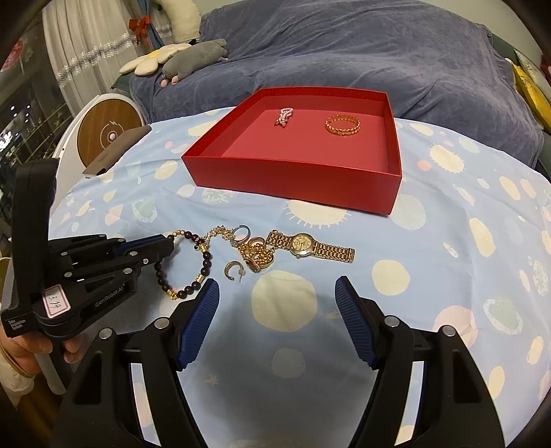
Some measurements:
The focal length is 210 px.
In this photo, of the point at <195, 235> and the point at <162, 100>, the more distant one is the point at <162, 100>.
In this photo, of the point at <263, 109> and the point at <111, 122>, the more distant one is the point at <111, 122>.
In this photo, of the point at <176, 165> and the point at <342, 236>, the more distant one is the point at <176, 165>.
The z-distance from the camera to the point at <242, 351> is 137 mm.
